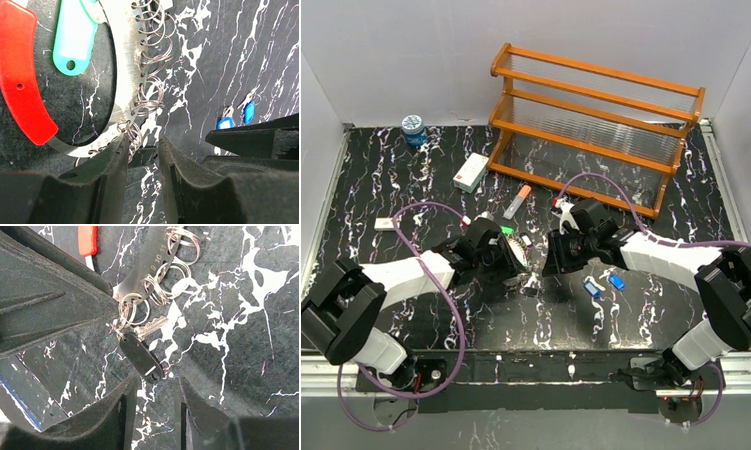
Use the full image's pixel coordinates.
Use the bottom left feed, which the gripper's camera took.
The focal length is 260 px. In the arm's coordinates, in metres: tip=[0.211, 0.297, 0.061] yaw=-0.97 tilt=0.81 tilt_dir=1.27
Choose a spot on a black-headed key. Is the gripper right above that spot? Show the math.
Black-headed key: at (141, 357)
Spot straight below the gripper: (190, 361)
Error right in the image ≈ -0.042 m
Error up in the image ≈ -0.004 m
Image right, in the arm's axes = (cos(yaw), sin(yaw)) = (cos(-0.97), sin(-0.97)) = (0.565, -0.825)
Image up, in the arm's axes = (-sin(yaw), cos(yaw)) = (0.825, 0.565)
Move = error right × image right + error up × image up = -0.042 × (0.565, -0.825) + (-0.004) × (0.825, 0.565) = (-0.027, 0.032) m
Target = tip + move = (0.211, 0.297) + (-0.027, 0.032) = (0.184, 0.329) m
Distance to move = √((-0.027)² + 0.032²) = 0.042 m
Lined up (within 0.02 m)? 0.042 ≥ 0.02, so no
